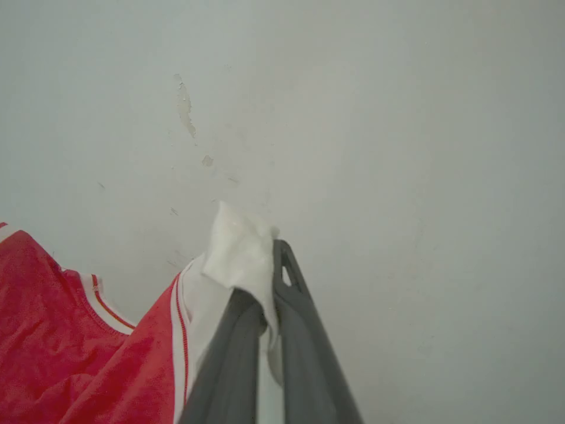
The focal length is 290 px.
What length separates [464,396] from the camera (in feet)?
1.693

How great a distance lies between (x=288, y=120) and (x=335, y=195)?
0.424 ft

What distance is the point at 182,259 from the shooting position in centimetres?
47.4

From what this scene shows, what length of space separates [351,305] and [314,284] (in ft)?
0.235

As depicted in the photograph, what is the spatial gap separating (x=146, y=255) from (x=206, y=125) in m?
0.236

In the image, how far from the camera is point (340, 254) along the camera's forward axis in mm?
457

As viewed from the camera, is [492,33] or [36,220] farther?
[36,220]

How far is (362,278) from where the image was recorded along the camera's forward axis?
466 mm

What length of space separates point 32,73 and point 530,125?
0.716 meters

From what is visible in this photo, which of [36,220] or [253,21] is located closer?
[253,21]

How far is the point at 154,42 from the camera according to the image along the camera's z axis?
391 mm

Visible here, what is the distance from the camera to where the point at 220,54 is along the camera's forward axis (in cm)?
39.2

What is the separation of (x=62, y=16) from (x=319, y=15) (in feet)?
1.183

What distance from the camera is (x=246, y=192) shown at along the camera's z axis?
17.27 inches

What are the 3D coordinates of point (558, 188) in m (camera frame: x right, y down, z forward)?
(0.393, -0.034, 0.412)

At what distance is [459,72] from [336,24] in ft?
0.573

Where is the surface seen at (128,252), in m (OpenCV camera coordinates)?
(-0.260, 0.069, 0.476)

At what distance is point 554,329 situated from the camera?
46.9 cm

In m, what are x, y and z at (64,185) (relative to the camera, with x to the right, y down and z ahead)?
(-0.352, -0.042, 0.449)

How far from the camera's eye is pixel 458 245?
442mm

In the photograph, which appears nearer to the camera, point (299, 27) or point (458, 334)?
point (299, 27)
